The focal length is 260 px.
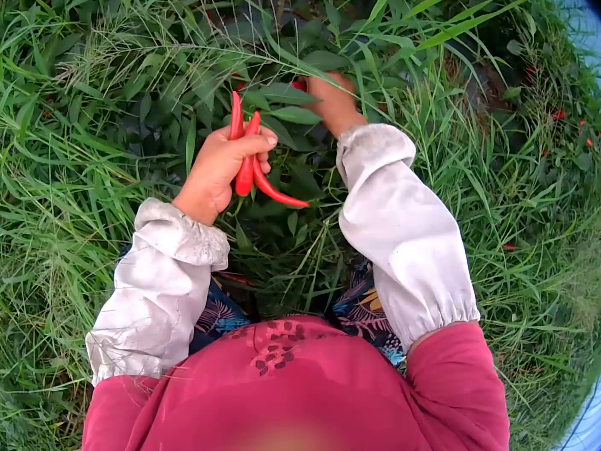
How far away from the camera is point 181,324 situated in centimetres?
27.1

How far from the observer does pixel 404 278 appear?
23.3 centimetres

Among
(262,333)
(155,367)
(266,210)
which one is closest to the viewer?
(155,367)

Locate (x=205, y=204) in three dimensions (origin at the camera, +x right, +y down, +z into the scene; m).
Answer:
(-0.106, -0.024, 0.280)

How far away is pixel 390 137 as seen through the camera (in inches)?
12.42

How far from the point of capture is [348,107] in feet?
1.183

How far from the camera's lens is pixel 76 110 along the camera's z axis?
11.52 inches

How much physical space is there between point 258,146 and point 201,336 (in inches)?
11.28

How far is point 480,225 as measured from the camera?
2.197ft

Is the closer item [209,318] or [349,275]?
[209,318]

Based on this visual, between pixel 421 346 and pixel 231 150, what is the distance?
11.01 inches

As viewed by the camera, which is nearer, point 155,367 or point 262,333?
point 155,367

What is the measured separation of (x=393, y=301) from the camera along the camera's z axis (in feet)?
0.833

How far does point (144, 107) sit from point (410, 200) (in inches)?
18.22

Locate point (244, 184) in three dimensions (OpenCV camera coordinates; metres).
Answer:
(-0.069, -0.052, 0.322)

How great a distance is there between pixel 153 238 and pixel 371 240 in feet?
0.801

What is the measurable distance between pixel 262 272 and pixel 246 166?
14.47 inches

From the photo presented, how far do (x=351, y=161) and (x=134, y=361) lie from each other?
1.188ft

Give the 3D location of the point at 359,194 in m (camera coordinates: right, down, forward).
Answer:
(0.074, -0.038, 0.320)

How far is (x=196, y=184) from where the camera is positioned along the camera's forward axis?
26.5cm

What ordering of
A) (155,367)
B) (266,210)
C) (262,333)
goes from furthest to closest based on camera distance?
(266,210) → (262,333) → (155,367)

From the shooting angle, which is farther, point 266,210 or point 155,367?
point 266,210

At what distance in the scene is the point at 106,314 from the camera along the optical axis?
0.774 ft
